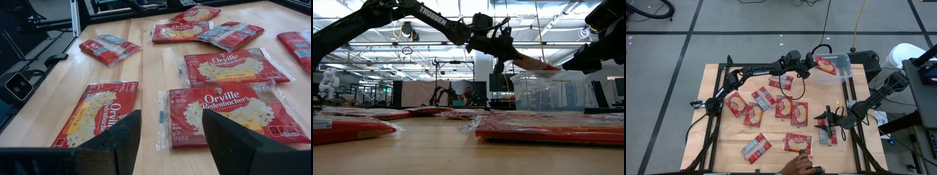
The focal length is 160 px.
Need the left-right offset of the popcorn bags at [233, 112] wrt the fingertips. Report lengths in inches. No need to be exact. 4 in right
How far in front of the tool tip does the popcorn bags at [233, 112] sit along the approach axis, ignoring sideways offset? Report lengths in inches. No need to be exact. around 4 in
